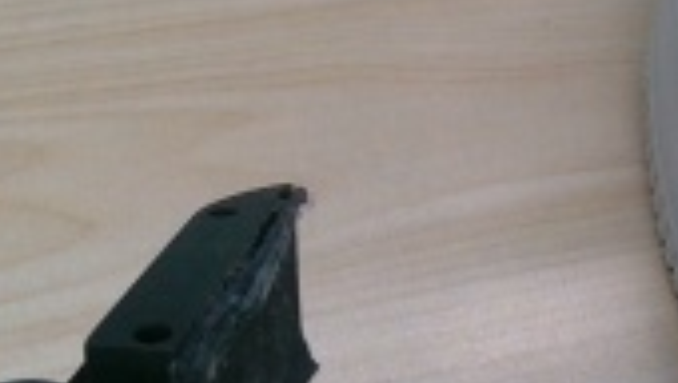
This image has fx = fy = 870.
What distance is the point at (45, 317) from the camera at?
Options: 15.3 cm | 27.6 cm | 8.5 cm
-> 15.3 cm
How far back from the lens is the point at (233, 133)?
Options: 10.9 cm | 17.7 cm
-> 17.7 cm
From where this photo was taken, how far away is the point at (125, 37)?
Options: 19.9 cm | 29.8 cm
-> 19.9 cm
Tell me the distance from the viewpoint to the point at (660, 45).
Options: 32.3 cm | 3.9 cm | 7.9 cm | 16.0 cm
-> 16.0 cm
